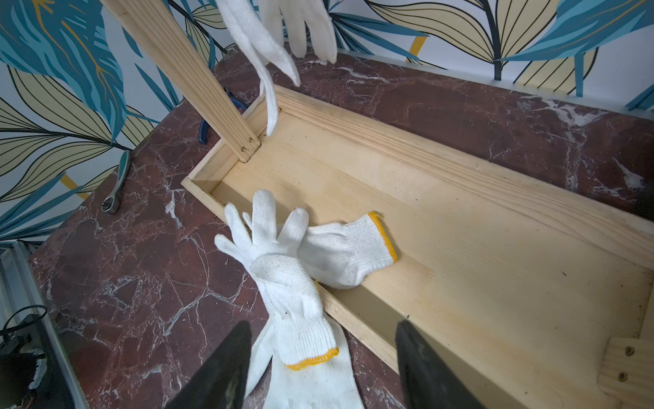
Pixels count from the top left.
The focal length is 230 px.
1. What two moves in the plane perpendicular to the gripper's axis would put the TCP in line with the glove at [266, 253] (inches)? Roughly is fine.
Left: 3 inches, down: 4 inches.
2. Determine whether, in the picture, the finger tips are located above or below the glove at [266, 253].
Below.
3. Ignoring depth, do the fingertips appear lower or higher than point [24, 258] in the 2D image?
Lower.
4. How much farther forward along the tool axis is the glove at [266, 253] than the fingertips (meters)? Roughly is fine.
0.16 meters.
